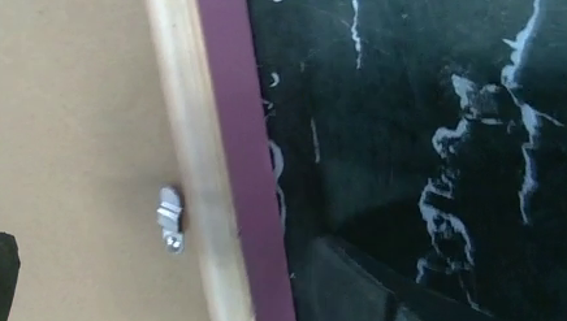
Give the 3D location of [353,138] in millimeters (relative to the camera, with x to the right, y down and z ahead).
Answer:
(16, -5, 141)

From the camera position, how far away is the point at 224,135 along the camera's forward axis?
0.453 feet

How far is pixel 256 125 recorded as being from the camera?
14.8 centimetres

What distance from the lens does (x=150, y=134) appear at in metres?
0.16

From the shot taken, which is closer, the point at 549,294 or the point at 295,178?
the point at 549,294

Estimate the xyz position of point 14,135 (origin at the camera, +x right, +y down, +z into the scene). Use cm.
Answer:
(-10.0, -0.9, 19.8)

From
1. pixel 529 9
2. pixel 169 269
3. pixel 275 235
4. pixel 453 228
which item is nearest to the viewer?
pixel 529 9

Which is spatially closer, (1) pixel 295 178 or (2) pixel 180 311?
(1) pixel 295 178

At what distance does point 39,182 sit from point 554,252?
164 mm

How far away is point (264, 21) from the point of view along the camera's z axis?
142mm

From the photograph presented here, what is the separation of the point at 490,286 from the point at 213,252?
0.07 meters

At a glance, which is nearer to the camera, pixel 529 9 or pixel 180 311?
pixel 529 9

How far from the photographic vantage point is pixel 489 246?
0.13 m

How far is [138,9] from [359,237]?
0.08 m

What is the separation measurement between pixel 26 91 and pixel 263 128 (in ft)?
0.30

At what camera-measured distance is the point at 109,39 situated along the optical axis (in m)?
0.16

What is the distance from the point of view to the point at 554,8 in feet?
0.37

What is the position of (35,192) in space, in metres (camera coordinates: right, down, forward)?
(-0.094, 0.012, 0.203)

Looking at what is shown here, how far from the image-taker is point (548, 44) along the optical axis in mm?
115

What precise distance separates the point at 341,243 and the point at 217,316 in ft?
0.14

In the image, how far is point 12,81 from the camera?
18.7 centimetres

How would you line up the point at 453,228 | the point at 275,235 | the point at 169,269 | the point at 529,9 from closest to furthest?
the point at 529,9, the point at 453,228, the point at 275,235, the point at 169,269

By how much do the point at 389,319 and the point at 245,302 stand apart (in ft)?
0.20
